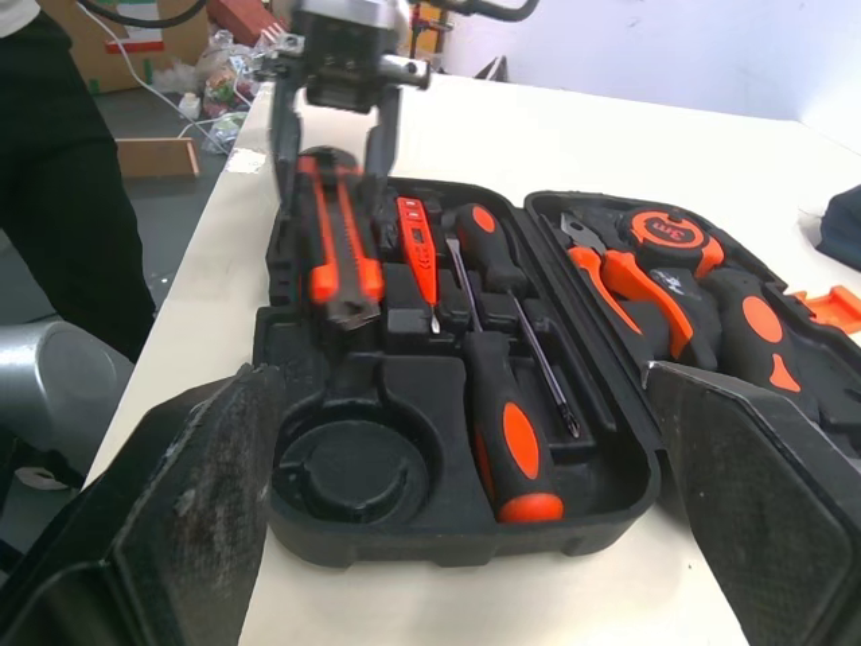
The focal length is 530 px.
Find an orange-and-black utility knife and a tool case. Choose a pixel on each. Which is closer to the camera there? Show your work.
Orange-and-black utility knife: pixel (345, 276), depth: about 22.5 cm
Tool case: pixel (378, 470), depth: about 18.6 cm
Depths: 18.6 < 22.5
Closer: tool case
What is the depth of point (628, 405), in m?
0.212
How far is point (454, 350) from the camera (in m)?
0.241
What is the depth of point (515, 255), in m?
0.298
